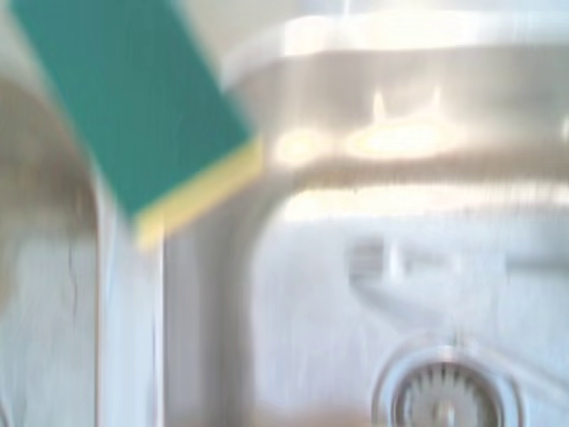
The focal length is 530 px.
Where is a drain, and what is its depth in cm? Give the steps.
Position in the image: (439, 395)
Edges: (396, 394), (492, 394)
Size in the image = 492 − 396 = 96 px
Actual size ≈ 7.5 cm
Depth = focal length × actual size / size in the image = 530 × 7.5 / 96 = 41.4 cm
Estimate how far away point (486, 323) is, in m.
0.426
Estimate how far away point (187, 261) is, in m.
0.420
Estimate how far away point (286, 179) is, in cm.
43.6
